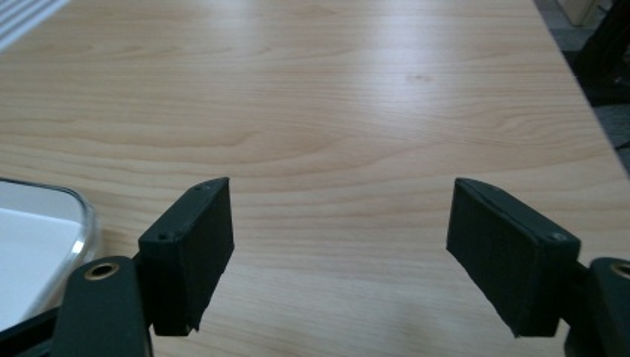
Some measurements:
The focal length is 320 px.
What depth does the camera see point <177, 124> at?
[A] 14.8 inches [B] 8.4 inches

[B]

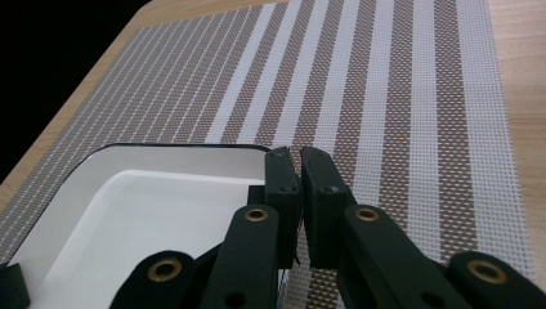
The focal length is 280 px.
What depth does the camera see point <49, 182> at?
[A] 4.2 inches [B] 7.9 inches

[B]

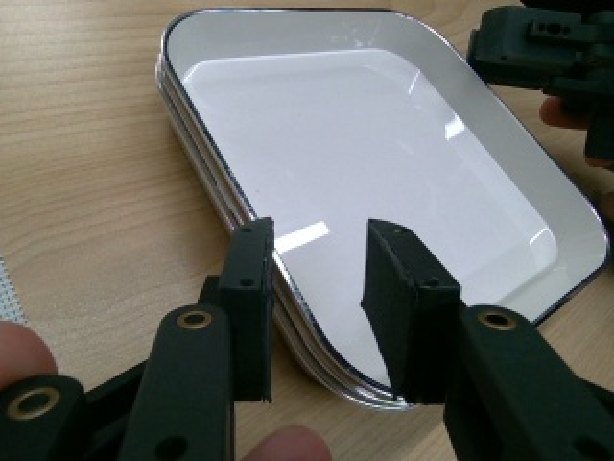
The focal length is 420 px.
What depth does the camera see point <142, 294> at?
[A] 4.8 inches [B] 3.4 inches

[A]

